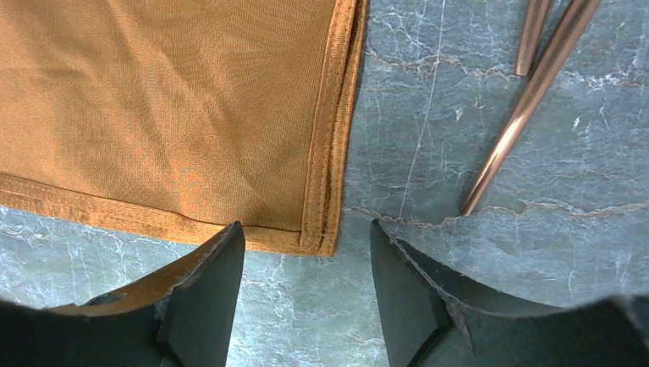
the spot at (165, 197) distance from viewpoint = 0.169 meters
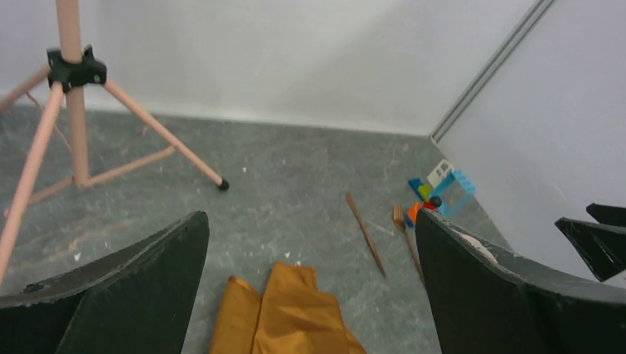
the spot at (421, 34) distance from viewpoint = 0.838 meters
